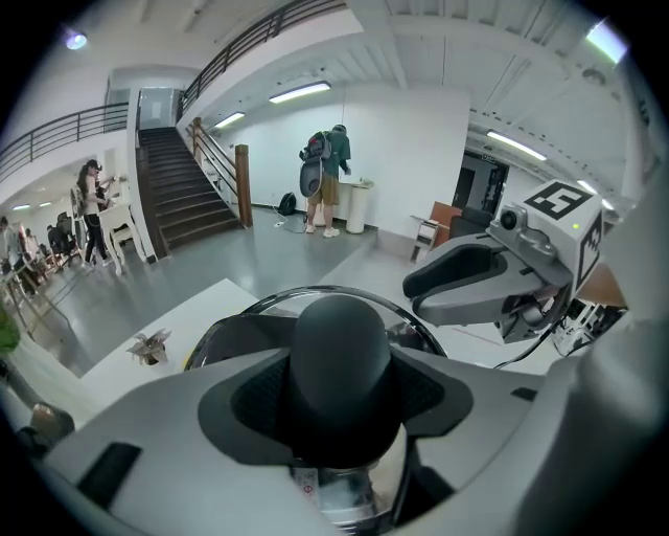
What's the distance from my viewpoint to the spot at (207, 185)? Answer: About 221.8 cm.
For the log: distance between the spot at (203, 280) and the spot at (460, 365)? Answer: About 173.8 cm.
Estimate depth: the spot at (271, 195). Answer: About 334.4 cm.
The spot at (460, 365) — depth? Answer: About 6.6 cm.
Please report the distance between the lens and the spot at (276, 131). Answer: About 259.0 cm.
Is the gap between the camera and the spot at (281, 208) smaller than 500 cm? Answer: Yep.
